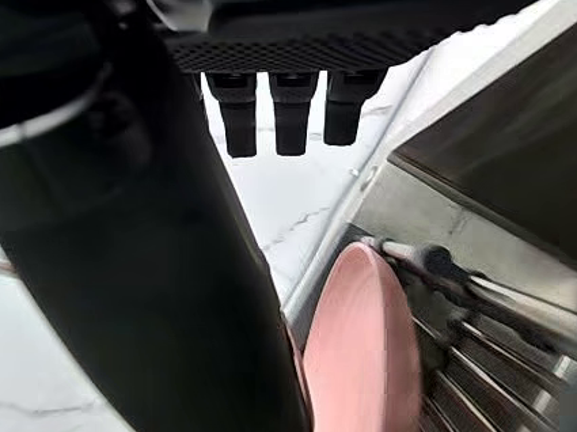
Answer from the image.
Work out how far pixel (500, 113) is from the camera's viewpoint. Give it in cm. Measured from the camera, pixel (500, 113) is 22.4 cm away.
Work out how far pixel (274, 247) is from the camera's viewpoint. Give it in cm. Measured from the camera, pixel (274, 247) is 49.5 cm away.
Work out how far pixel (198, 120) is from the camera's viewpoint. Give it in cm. Measured from the camera, pixel (198, 120) is 5.9 cm away.
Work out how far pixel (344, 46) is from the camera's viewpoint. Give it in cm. Measured from the camera, pixel (344, 46) is 7.0 cm away.
